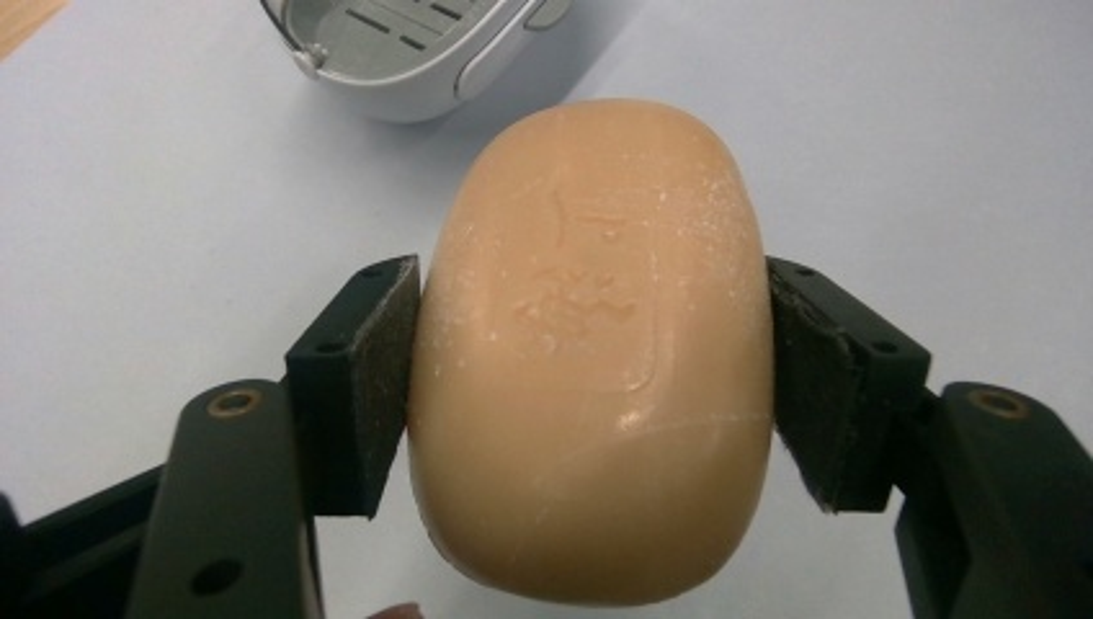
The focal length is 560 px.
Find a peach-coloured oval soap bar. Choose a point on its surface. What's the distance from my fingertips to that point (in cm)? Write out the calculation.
Where the fingertips would meet: pixel (571, 285), depth ≈ 10.8 cm
Peach-coloured oval soap bar: pixel (594, 383), depth ≈ 7.6 cm
Forward = object depth - fingertip depth = 7.6 - 10.8 = -3.2 cm
Right of the fingertips ≈ 0.2 cm
Down from the fingertips ≈ 1.5 cm
Straight-line distance = √(forward² + right² + down²) = √((-3.2)² + 0.2² + 1.5²) = 3.5 cm
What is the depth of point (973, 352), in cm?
19.9
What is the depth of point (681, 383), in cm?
7.6
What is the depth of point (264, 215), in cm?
22.0
